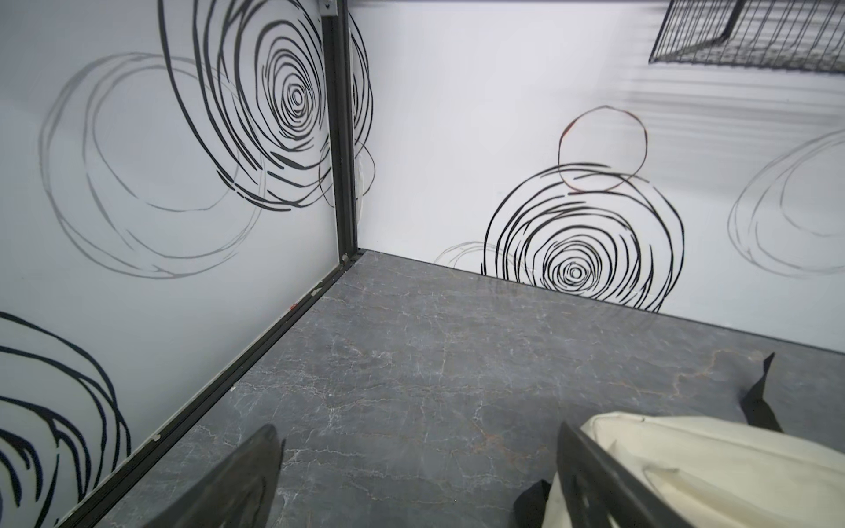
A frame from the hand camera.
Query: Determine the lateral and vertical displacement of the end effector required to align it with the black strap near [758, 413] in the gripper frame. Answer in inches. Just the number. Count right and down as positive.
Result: [14.0, 7.0]
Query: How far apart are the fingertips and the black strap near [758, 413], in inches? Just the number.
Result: 16.7
